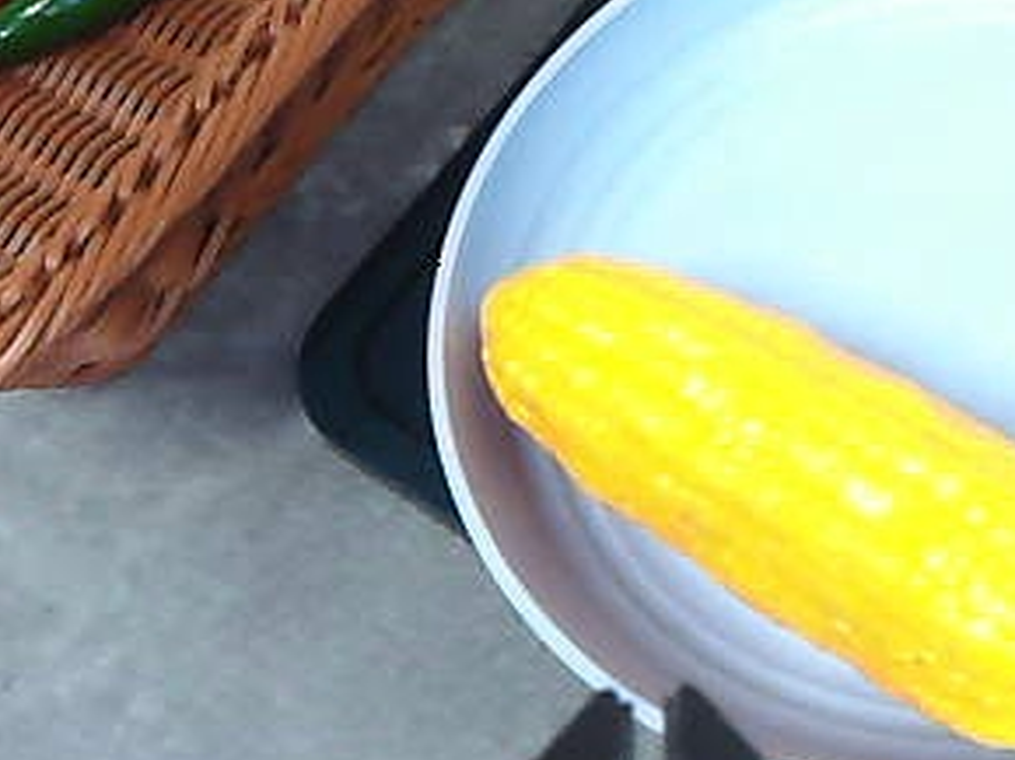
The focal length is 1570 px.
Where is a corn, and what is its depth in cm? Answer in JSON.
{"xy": [848, 502], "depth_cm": 24.3}
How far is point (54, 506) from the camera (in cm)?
33.8
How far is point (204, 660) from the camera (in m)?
0.31
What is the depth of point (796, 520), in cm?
24.7
